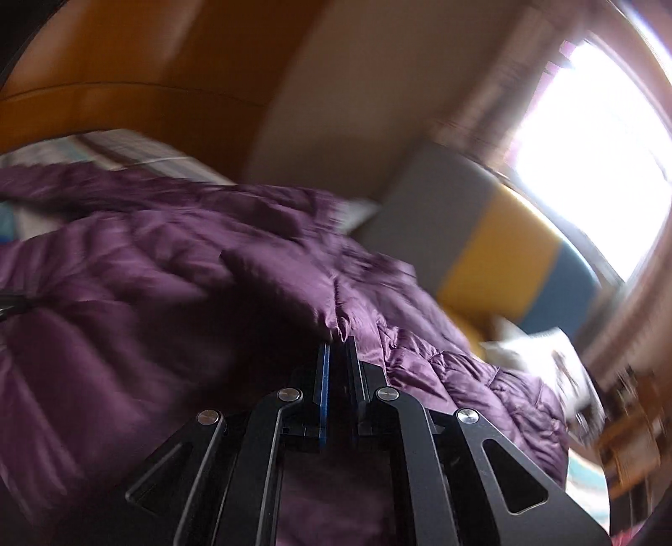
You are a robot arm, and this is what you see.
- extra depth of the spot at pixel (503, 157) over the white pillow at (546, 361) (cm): 32.5
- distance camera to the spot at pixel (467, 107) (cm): 80.3
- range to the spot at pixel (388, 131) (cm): 110.8
